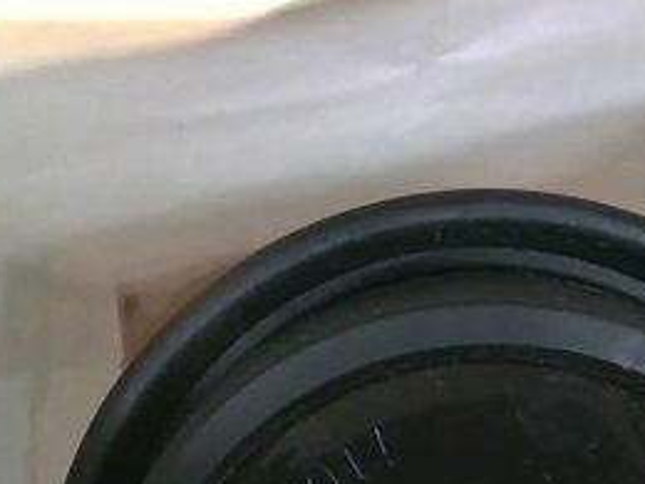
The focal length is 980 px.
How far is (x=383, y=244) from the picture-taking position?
0.093m

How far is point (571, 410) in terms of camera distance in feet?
0.269

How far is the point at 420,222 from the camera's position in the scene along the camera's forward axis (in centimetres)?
9.2

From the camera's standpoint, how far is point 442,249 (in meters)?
0.094

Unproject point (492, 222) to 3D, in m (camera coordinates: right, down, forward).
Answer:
(0.016, -0.002, 0.092)

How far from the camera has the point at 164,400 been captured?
0.096 meters

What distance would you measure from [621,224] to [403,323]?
24 millimetres

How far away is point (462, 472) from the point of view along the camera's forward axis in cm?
8.3

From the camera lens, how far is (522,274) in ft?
0.299

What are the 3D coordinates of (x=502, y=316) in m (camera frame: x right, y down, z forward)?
(0.015, 0.006, 0.081)

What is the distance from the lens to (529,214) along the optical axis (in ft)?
0.299

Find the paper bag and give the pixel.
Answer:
(435,26)
